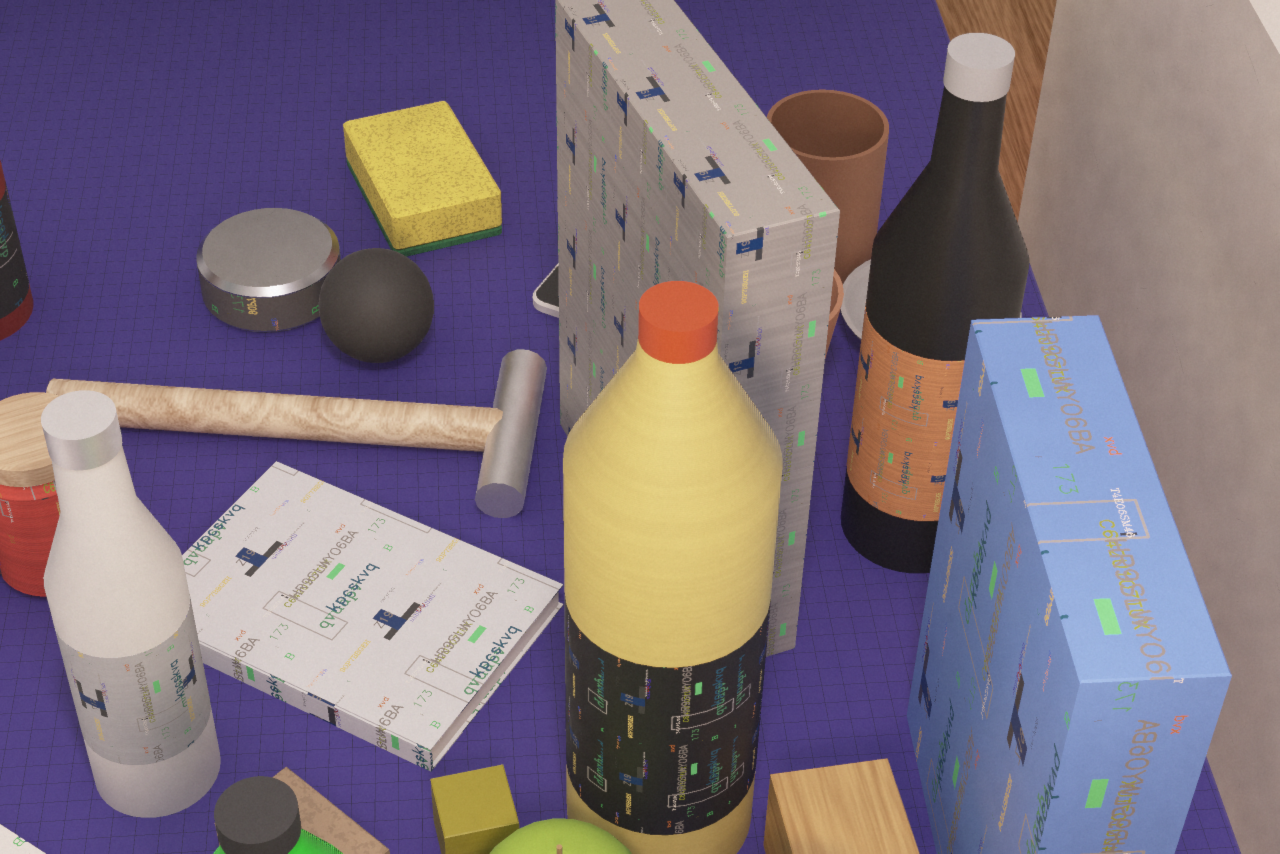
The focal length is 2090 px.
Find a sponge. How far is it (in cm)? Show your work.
Pixel: (422, 179)
Edges: (361, 192), (483, 164)
Span in the image = √((483 − 361)² + (192 − 164)²) = 125 px
Actual span ≈ 8.1 cm
Depth = focal length × actual span ÷ span in the image = 2090 × 8.1 ÷ 125 = 135.4 cm
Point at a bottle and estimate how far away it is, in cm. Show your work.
Pixel: (668, 588)
Edges: (564, 567), (773, 567)
Span in the image = 773 − 564 = 209 px
Actual span ≈ 8.5 cm
Depth = focal length × actual span ÷ span in the image = 2090 × 8.5 ÷ 209 = 85.0 cm
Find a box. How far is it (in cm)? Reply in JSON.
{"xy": [1058, 614], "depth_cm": 74.5}
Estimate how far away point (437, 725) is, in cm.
100.9
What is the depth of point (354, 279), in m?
1.184
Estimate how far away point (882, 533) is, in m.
1.098
